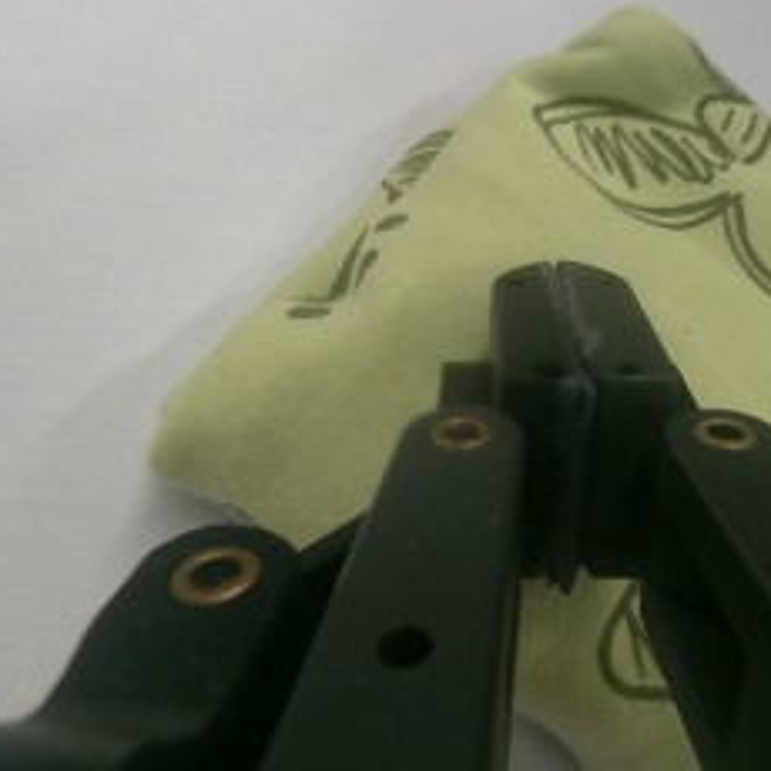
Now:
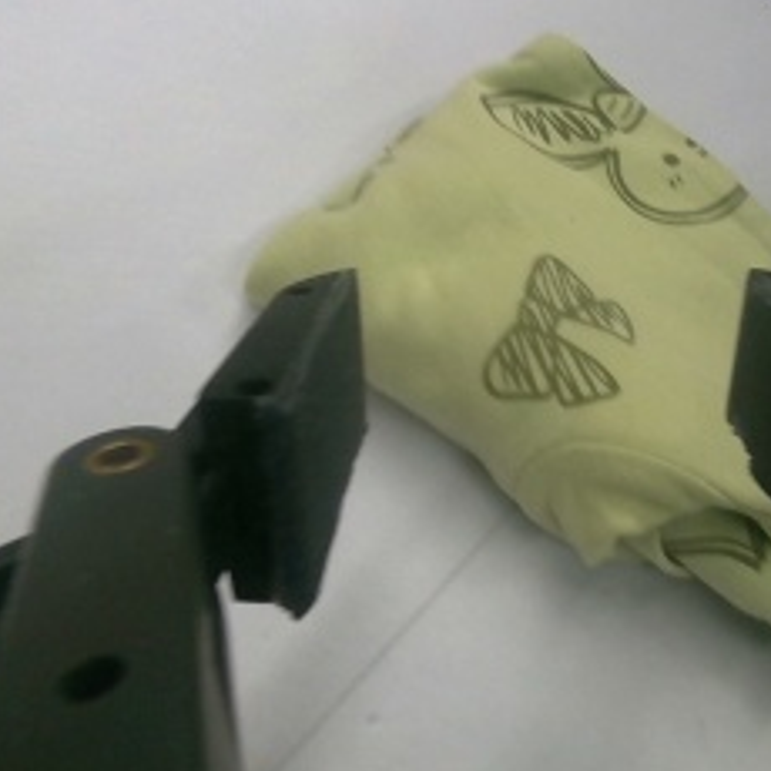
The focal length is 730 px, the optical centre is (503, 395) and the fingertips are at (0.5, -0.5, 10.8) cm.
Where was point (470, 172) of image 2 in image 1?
[525, 239]
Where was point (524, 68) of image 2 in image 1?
[594, 62]
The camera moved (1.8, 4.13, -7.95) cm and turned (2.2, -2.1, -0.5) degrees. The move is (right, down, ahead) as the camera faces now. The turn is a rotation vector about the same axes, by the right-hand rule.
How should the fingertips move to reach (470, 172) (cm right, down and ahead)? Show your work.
Match in image 1: (525, 239)
Lens distortion: small
With the camera's turn undone = (525, 239) rotated by (-2.2, 2.1, 0.5) degrees = (553, 268)
Parallax in y = 268 − 172 = 96 px
Pixels from centre = 268 − 395 = -127 px
Depth = (focal length × move down − pixels from centre × move ahead) ÷ parallax = (730 × 4.13 − (-127) × (-7.95)) ÷ 96 = (3014.9 − 1009.65) ÷ 96 = 2005.25 ÷ 96 = 20.9 cm
Right of the camera = (x − centre x) × depth ÷ focal length = (470 − 503) × 20.9 ÷ 730 = -0.9 cm
Down from the camera = (y − centre y) × depth ÷ focal length = (172 − 395) × 20.9 ÷ 730 = -6.4 cm
From the fingertips = (right, down, depth) − fingertips = (-0.9, -6.4, 20.9) − (0.5, -0.5, 10.8) = (-1.4, -5.9, 10.1) cm
Is that point where the fingertips would close? no
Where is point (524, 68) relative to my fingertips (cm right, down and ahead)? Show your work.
Match in image 1: (594, 62)
Lens distortion: small
With the camera's turn undone = (594, 62) rotated by (-2.2, 2.1, 0.5) degrees = (622, 95)
Parallax in x = 622 − 524 = 98 px
Pixels from centre = 622 − 503 = 119 px
Depth = (focal length × move right − pixels from centre × move ahead) ÷ parallax = (730 × 1.8 − 119 × (-7.95)) ÷ 98 = (1314 − (-946.05)) ÷ 98 = 2260.05 ÷ 98 = 23.1 cm
Right of the camera = (x − centre x) × depth ÷ focal length = (524 − 503) × 23.1 ÷ 730 = 0.7 cm
Down from the camera = (y − centre y) × depth ÷ focal length = (68 − 395) × 23.1 ÷ 730 = -10.3 cm
From the fingertips = (right, down, depth) − fingertips = (0.7, -10.3, 23.1) − (0.5, -0.5, 10.8) = (0.2, -9.8, 12.3) cm
Is that point where the fingertips would close? no
